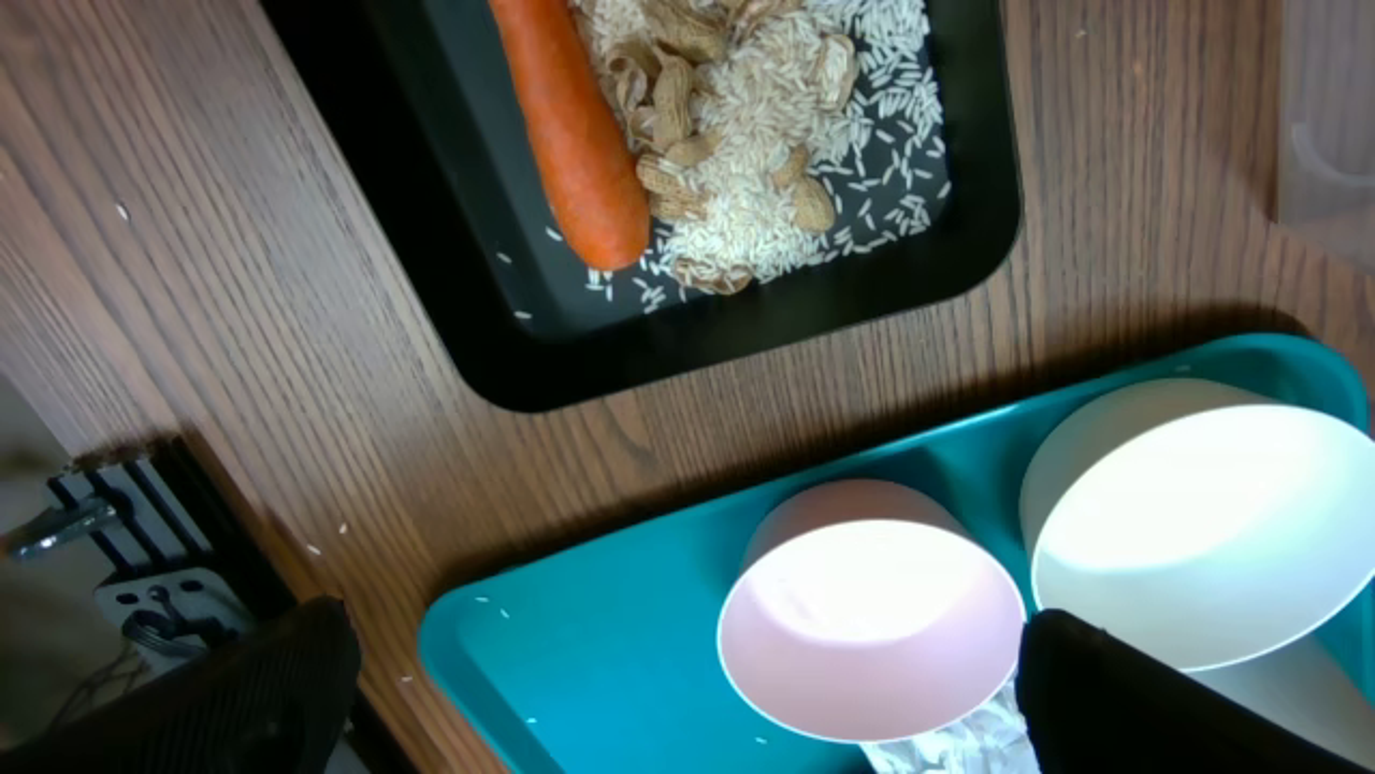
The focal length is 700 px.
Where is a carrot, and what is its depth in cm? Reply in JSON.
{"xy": [585, 160], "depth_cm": 21.5}
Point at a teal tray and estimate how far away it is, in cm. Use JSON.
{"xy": [570, 643], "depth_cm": 34.9}
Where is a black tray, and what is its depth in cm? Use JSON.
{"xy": [398, 56], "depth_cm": 22.7}
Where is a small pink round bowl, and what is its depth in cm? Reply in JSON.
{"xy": [871, 613], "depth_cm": 32.3}
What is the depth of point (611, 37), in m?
0.210
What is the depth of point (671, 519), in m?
0.302
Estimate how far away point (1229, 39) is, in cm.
21.4
